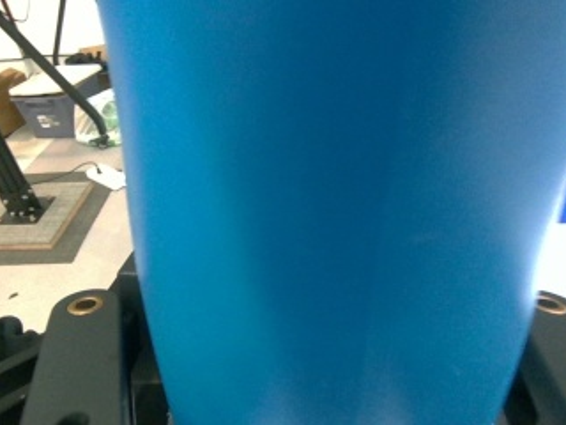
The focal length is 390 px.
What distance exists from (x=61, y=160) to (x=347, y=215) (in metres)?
2.02

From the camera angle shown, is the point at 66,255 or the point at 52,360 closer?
the point at 52,360

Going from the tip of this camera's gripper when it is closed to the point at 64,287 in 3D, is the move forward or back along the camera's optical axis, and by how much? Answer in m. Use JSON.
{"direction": "forward", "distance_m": 1.045}

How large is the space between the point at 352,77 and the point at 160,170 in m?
0.03

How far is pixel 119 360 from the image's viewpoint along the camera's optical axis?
0.203ft

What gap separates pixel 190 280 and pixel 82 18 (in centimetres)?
309.5

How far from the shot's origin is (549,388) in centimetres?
6.2

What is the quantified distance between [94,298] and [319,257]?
0.06 metres

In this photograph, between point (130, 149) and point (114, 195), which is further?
point (114, 195)

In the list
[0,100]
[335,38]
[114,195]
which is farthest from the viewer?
[0,100]

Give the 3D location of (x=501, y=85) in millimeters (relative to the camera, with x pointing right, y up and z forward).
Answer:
(22, 13, 40)

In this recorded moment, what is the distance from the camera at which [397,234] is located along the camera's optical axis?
0.04 meters

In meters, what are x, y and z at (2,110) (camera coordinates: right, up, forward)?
(-1.420, 0.516, 1.843)

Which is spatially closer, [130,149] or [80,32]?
[130,149]

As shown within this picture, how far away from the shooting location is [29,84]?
185.6cm

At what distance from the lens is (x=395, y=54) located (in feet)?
0.12

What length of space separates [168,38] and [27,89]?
2.24 m

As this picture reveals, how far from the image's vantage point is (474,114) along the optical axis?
1.61 inches

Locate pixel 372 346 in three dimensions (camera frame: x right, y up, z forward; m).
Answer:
(0.012, -0.018, 0.052)

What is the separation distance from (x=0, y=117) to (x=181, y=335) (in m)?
2.31

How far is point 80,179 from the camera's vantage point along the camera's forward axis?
1.61m

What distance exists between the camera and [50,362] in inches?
2.37

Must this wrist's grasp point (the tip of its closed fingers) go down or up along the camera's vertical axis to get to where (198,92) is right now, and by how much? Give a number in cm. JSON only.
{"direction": "up", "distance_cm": 1.9}

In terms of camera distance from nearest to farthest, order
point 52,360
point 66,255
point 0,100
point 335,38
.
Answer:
point 335,38, point 52,360, point 66,255, point 0,100

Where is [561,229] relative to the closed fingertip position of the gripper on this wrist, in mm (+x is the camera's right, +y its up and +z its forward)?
(270, -10, 279)

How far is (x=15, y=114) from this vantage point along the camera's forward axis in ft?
6.29

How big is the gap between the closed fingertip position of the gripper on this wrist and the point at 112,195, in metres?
1.61
